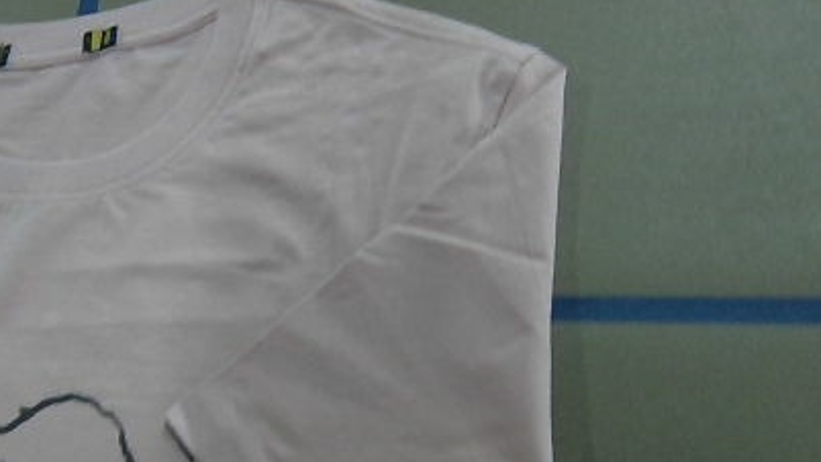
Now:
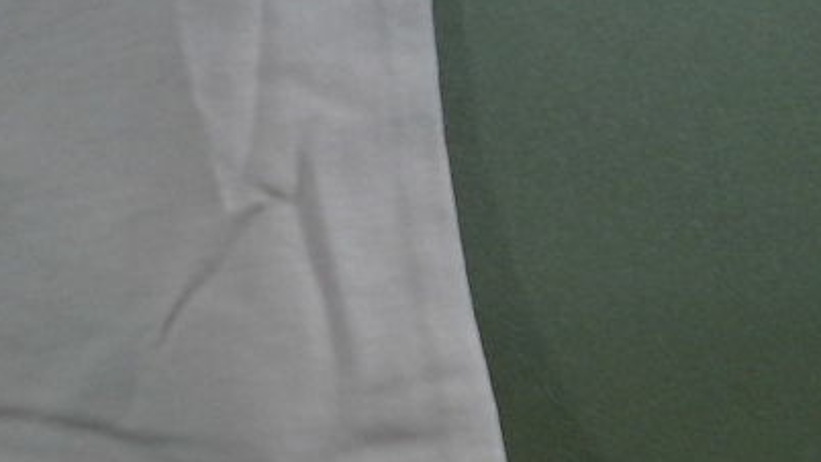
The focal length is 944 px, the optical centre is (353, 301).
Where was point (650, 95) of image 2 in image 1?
[730, 440]
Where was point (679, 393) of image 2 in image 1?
out of view
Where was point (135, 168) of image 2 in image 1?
[476, 454]
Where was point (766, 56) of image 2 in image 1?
[789, 426]
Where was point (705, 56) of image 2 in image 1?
[758, 424]
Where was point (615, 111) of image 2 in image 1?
[713, 447]
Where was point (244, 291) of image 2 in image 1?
out of view
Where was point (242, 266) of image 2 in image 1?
out of view
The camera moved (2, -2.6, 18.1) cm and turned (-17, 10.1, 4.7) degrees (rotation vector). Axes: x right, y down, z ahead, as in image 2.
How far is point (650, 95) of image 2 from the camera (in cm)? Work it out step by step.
In image 1: (730, 440)
Lens distortion: small
Corrected for the turn = (730, 440) rotated by (17, -10.1, -4.7) degrees = (547, 134)
Parallax in x = 547 - 650 = -103 px
Pixels from centre = 547 - 353 = 194 px
Depth = (focal length · move right - pixels from centre · move ahead) / parallax = (944 · 2 - 194 · 18.1) / (-103) = (1888 - 3511.4) / (-103) = -1623.4 / (-103) = 15.8 cm
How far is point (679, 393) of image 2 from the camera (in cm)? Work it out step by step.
In image 1: out of view, so can't triangulate
Depth by eye ≈ 15.2 cm
